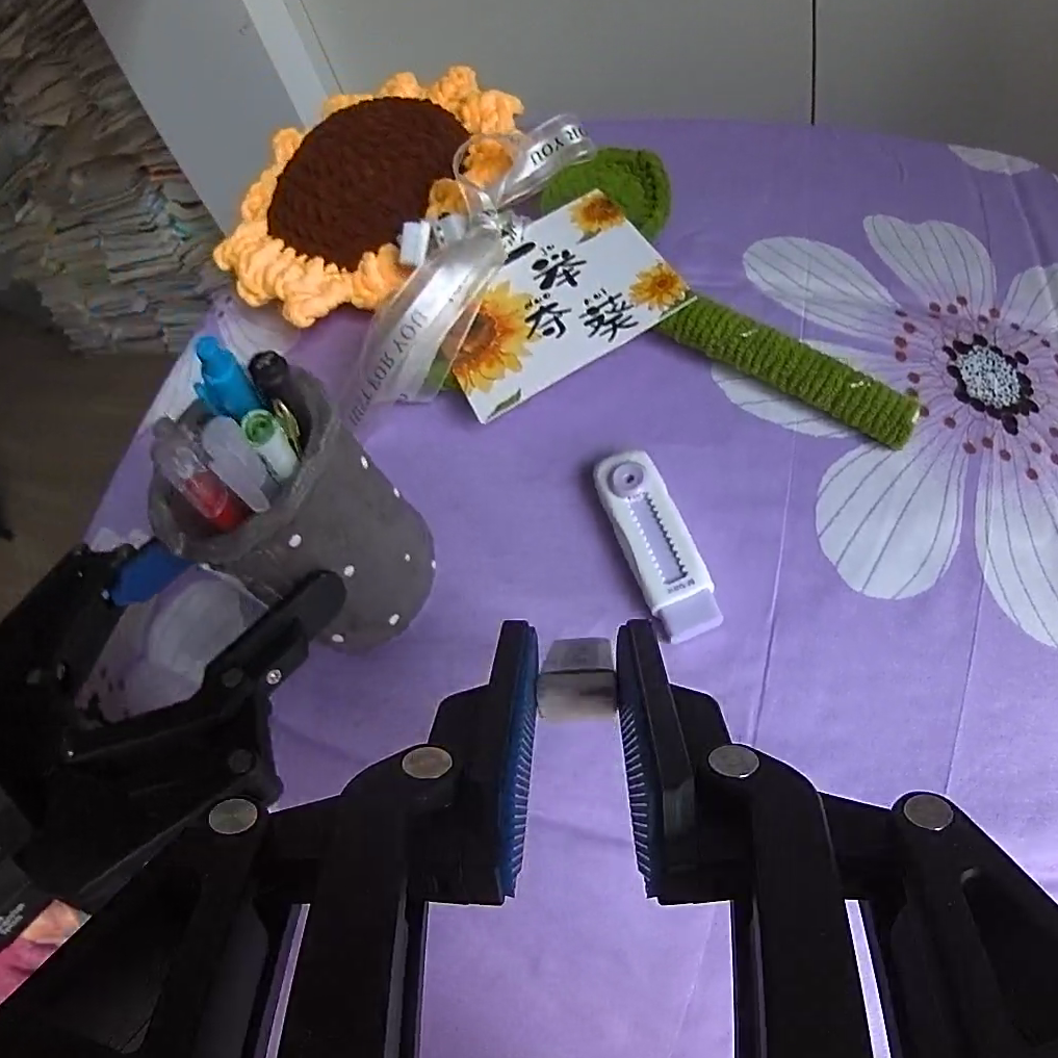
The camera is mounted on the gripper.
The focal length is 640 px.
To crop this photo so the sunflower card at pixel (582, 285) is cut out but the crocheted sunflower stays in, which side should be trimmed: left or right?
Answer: right
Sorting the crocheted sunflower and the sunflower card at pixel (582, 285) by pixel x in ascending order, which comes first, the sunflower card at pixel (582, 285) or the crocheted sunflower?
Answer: the crocheted sunflower
